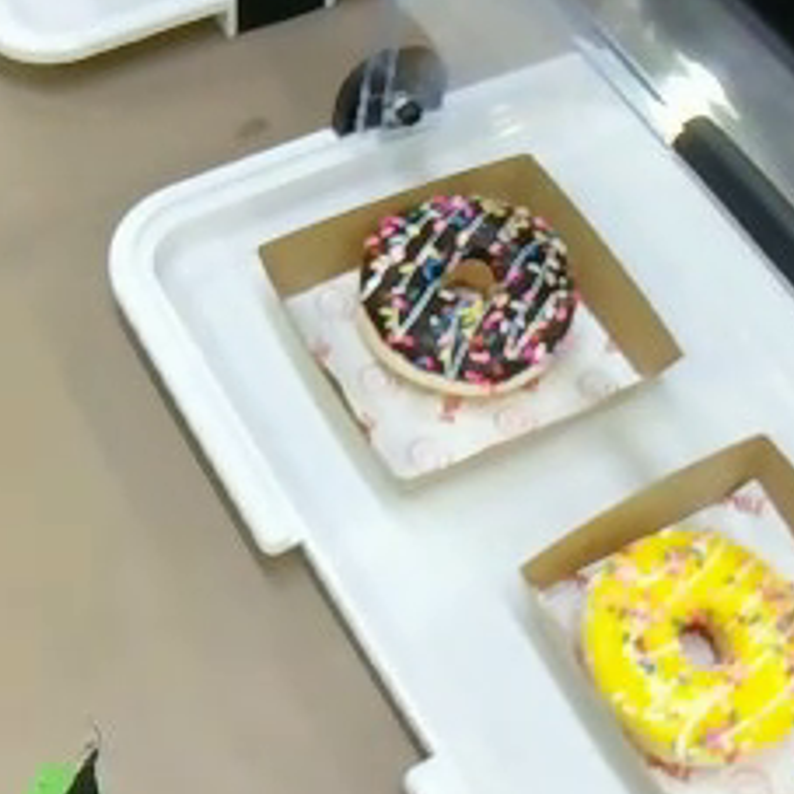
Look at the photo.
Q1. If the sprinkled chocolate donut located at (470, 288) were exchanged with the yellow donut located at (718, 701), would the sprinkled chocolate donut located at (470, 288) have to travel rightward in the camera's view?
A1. yes

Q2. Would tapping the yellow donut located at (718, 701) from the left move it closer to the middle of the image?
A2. no

